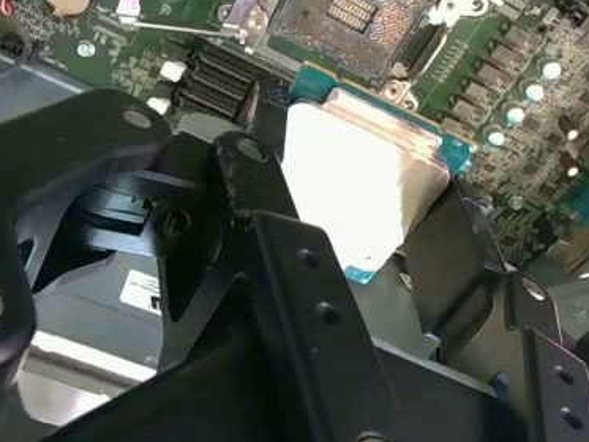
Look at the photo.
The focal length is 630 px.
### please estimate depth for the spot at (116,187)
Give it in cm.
10.1 cm

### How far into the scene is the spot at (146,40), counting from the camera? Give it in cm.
28.6 cm

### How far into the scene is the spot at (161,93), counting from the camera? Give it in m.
0.285 m

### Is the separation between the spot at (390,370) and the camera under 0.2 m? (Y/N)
Y

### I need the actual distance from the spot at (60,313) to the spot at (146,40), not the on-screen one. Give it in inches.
5.5 in

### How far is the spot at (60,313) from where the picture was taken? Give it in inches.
8.0 in

